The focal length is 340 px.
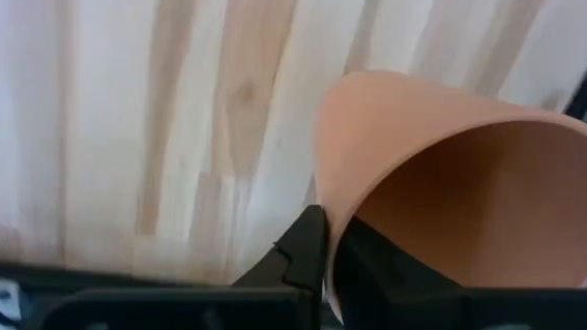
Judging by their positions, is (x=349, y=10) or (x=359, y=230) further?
(x=349, y=10)

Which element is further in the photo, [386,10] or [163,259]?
[163,259]

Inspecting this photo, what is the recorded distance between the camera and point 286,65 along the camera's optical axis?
0.236 metres

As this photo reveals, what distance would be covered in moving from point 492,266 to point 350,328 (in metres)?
0.072

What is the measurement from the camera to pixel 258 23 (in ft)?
0.728

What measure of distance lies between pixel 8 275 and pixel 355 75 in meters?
0.316

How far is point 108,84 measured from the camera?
0.750ft

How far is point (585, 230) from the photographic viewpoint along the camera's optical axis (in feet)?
0.332

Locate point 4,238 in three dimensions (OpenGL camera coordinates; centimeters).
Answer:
(-23.4, -5.9, -27.0)

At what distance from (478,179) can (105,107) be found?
23.5cm

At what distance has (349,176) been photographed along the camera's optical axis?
0.092 m

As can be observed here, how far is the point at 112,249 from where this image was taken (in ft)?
0.934

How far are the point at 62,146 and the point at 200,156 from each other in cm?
9.9

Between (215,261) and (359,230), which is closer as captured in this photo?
(359,230)

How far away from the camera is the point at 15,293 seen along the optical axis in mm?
267

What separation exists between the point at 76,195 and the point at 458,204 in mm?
267

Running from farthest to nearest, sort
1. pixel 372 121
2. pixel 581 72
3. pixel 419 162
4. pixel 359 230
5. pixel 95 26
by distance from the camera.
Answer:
pixel 581 72 → pixel 95 26 → pixel 419 162 → pixel 372 121 → pixel 359 230

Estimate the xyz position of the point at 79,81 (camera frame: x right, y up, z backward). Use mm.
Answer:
(-146, 57, -226)

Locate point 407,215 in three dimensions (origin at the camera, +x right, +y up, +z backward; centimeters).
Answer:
(5.1, -2.3, -14.9)

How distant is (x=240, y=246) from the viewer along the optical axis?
0.297 metres

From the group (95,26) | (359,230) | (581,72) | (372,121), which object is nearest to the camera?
(359,230)

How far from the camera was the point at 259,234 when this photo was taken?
0.965 ft

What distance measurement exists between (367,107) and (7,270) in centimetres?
32.0
